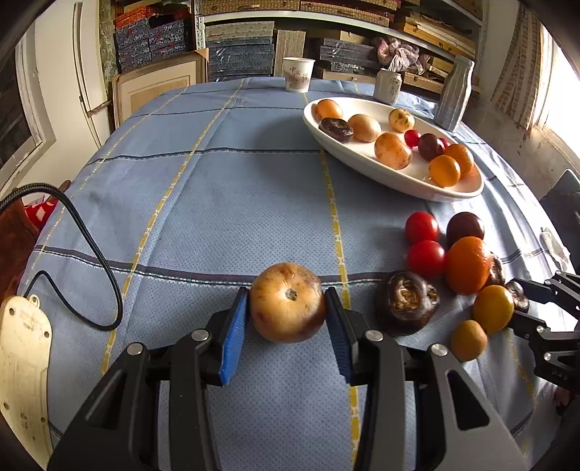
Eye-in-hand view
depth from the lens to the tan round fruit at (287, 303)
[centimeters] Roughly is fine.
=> about 10 centimeters
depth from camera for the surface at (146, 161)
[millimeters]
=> about 231 millimeters
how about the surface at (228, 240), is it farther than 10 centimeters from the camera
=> yes
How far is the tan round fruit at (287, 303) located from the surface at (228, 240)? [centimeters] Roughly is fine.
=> about 8 centimeters
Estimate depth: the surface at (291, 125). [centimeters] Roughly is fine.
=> about 30 centimeters
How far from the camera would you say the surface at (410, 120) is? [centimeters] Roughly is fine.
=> about 28 centimeters
